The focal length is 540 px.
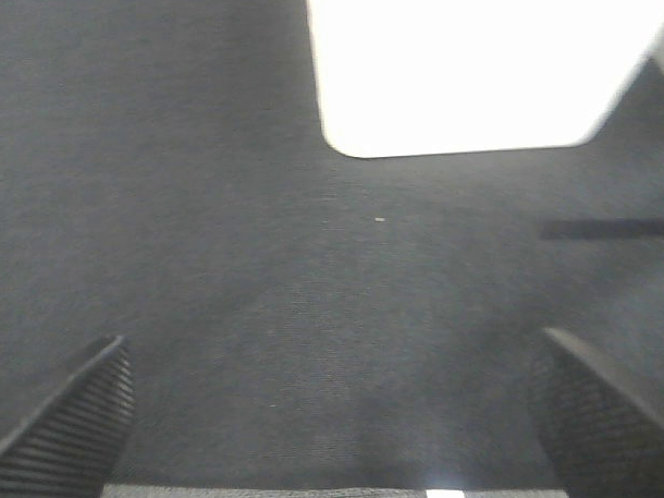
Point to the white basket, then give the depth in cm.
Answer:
(469, 64), 37.0 cm

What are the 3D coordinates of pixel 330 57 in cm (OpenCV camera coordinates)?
(-0.1, -13.1, 36.9)

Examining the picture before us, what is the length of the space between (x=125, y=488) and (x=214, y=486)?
50 mm

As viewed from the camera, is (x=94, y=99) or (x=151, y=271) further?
(x=94, y=99)

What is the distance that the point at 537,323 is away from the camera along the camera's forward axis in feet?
1.22

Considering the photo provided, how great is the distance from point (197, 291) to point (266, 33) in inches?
11.30

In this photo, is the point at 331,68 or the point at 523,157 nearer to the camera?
the point at 331,68

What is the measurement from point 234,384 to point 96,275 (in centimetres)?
13.0

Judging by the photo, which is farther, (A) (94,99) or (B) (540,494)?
(A) (94,99)

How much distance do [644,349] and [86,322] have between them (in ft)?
1.21

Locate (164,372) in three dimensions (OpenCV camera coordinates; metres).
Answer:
(-0.106, 0.078, 0.348)

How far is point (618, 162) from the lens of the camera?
0.45m

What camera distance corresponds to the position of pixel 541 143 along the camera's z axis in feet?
1.48

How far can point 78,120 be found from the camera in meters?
0.46

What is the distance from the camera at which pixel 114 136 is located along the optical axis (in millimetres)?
454

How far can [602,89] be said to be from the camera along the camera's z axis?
0.40 metres

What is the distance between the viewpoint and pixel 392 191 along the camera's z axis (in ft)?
1.41

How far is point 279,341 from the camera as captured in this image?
36.1cm
